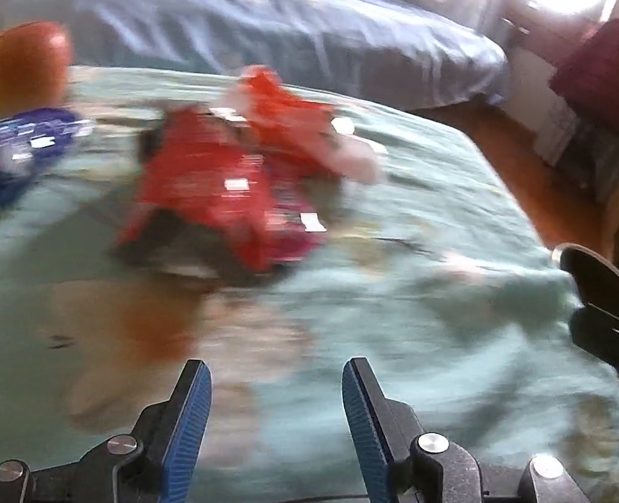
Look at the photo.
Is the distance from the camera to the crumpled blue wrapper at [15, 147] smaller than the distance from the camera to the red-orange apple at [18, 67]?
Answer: Yes
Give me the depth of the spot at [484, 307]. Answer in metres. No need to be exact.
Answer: Its depth is about 0.22 metres.
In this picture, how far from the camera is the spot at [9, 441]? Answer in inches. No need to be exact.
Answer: That's 4 inches.
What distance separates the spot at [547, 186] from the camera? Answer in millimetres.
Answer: Looks like 1779 millimetres.
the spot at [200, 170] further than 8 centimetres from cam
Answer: Yes
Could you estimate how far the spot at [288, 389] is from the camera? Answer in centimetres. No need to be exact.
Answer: About 16 centimetres.
